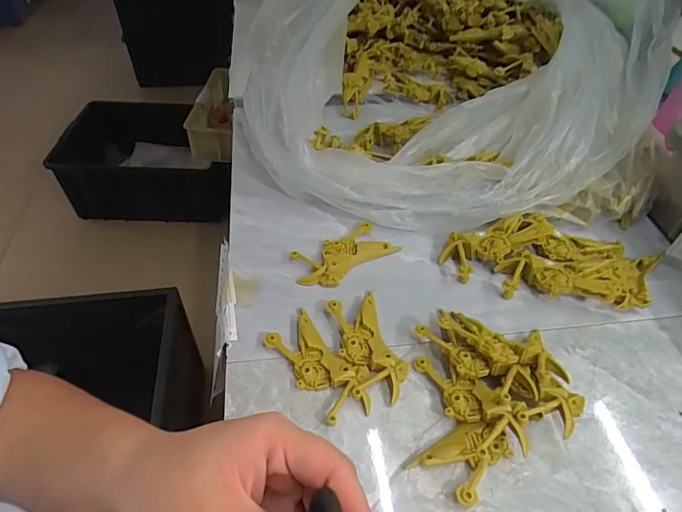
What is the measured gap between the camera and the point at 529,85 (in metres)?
0.563

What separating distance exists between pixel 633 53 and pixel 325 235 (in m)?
0.495

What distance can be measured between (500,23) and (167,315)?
0.870m

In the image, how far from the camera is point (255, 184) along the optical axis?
0.521m

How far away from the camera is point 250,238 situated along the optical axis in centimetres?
46.5

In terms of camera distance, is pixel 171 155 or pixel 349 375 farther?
pixel 171 155

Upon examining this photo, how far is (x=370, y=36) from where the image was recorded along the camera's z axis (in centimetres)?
69.6

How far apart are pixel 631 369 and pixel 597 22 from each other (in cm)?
43.3

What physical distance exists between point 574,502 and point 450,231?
25.5cm

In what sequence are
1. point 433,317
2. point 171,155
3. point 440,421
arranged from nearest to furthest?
point 440,421
point 433,317
point 171,155

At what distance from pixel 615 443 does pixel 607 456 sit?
0.013m

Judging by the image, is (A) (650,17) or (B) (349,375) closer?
(B) (349,375)

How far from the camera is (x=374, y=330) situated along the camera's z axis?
1.250ft

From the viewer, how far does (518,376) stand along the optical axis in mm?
340

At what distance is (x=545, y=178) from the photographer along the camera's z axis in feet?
1.538

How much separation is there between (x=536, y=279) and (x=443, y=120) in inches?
8.01

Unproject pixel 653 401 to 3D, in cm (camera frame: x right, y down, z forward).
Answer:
(24.7, 11.5, 35.8)

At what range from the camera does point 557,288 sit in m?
0.405

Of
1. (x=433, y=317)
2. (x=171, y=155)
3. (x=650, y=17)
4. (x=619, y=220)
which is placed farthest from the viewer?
(x=171, y=155)

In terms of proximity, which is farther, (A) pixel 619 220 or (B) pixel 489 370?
(A) pixel 619 220

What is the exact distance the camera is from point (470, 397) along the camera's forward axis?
33.6 centimetres

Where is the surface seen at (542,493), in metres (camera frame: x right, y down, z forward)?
(0.137, 0.161, 0.308)

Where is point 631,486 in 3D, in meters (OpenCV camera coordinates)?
(0.202, 0.160, 0.315)
